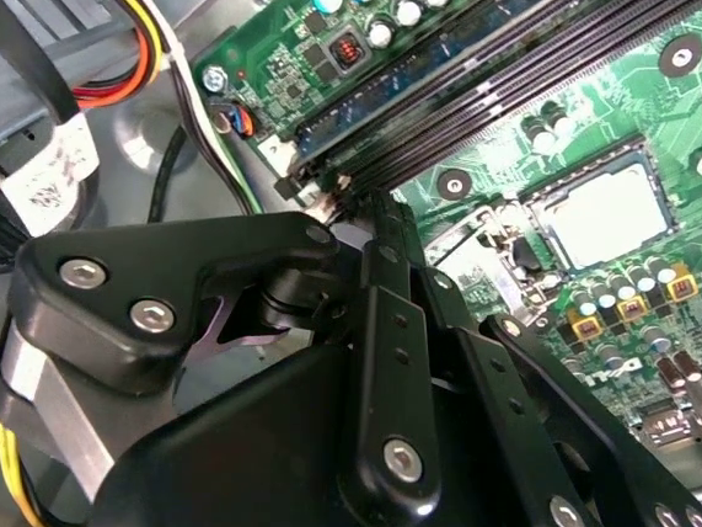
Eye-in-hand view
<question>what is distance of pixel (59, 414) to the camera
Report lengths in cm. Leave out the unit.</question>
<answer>6.9</answer>
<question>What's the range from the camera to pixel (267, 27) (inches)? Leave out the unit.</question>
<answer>5.5</answer>
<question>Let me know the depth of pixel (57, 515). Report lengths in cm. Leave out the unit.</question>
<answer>15.9</answer>
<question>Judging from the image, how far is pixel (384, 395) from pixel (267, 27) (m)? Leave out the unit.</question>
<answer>0.116</answer>
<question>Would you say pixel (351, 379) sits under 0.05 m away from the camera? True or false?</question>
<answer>false</answer>
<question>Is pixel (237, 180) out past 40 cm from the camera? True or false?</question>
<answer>false</answer>
